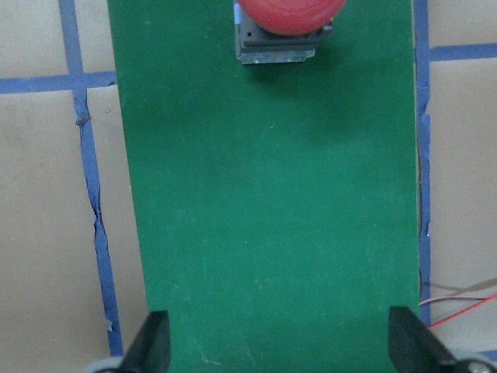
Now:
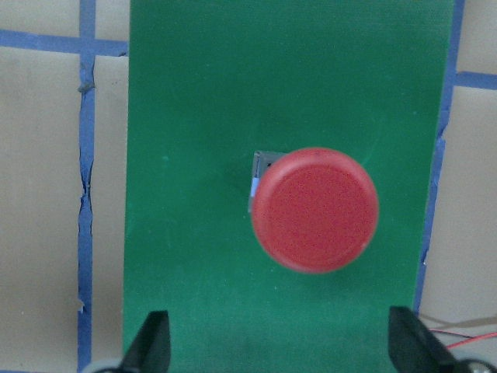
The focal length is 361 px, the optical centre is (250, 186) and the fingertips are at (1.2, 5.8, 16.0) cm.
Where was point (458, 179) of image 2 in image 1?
[448, 150]
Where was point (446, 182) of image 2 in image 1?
[436, 155]
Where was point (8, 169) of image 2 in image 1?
[21, 207]
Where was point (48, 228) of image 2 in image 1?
[67, 256]
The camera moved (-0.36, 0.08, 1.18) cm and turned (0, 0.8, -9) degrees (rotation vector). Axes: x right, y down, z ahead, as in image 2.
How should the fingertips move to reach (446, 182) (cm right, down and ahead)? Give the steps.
Same point in image 1: (436, 155)
Lens distortion: small
Without the rotation = (436, 155) rotated by (0, -0.8, 9) degrees = (432, 184)
Disparity in x = 432 − 446 = -14 px
Pixels from centre = 432 − 250 = 182 px
Depth = (focal length × move right − pixels from centre × move ahead) / disparity = (361 × (-0.36) − 182 × 1.18) / (-14) = (-129.96 − 214.76) / (-14) = -344.72 / (-14) = 24.6 cm
Right of the camera = (x − centre x) × depth / focal length = (446 − 250) × 24.6 / 361 = 13.4 cm
Down from the camera = (y − centre y) × depth / focal length = (182 − 186) × 24.6 / 361 = -0.3 cm
From the fingertips = (right, down, depth) − fingertips = (13.4, -0.3, 24.6) − (1.2, 5.8, 16.0) = (12.2, -6.1, 8.6) cm
Between the fingers? no
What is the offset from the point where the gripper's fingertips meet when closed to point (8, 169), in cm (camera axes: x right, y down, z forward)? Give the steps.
Same point in image 1: (21, 207)
Lens distortion: small
Without the rotation = (21, 207) rotated by (0, -0.8, 9) degrees = (13, 170)
Disparity in x = 13 − 8 = 5 px, too small to triangulate
Estimated depth ≈ 24.3 cm
Right of the camera = (x − centre x) × depth / focal length = (8 − 250) × 24.3 / 361 = -16.3 cm
Down from the camera = (y − centre y) × depth / focal length = (169 − 186) × 24.3 / 361 = -1.1 cm
From the fingertips = (right, down, depth) − fingertips = (-16.3, -1.1, 24.3) − (1.2, 5.8, 16.0) = (-17.5, -6.9, 8.3) cm
Between the fingers? no
